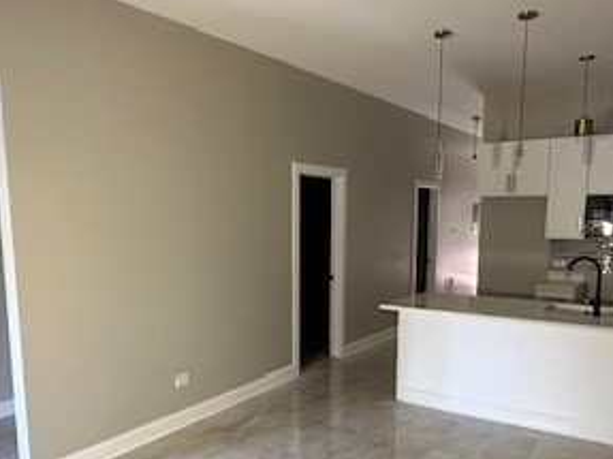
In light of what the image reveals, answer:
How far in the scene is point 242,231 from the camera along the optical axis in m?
4.54

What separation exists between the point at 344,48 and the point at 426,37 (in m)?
0.66

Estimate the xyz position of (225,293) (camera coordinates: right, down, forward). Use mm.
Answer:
(-658, 545, 4410)

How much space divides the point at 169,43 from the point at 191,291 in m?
1.73

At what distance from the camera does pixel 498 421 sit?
402 centimetres

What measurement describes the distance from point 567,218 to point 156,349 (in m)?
3.90

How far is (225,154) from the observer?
4.37 meters

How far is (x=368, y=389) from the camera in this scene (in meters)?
4.85

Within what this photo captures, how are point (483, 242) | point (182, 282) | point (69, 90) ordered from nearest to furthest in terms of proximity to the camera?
point (69, 90) < point (182, 282) < point (483, 242)

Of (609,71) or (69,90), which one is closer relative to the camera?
(69,90)

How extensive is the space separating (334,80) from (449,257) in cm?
433

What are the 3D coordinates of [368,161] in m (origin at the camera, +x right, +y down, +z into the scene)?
(0.68, -0.71, 6.17)

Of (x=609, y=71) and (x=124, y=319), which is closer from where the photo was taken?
(x=124, y=319)

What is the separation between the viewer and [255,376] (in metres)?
4.72

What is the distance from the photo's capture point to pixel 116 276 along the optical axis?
3538 mm

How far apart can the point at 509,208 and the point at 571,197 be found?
0.86 meters

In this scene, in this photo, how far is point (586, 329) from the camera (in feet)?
12.1

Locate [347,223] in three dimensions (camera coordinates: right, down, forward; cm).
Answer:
(42, -3, 582)

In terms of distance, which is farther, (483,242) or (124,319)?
(483,242)

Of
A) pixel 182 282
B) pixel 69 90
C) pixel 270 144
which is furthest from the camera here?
pixel 270 144

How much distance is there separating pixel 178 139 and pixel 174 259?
0.84 m

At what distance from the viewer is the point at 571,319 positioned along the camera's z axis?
3822 millimetres

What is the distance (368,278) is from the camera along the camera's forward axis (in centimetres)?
624
